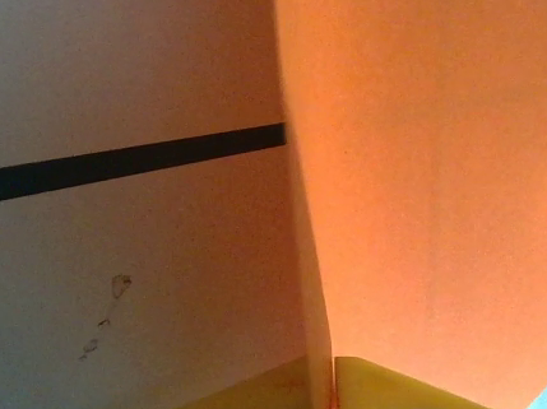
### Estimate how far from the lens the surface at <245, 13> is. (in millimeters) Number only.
80

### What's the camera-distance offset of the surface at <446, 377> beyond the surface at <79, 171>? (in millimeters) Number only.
80

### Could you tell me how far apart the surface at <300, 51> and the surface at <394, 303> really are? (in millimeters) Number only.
68

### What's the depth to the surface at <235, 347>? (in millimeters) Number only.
93

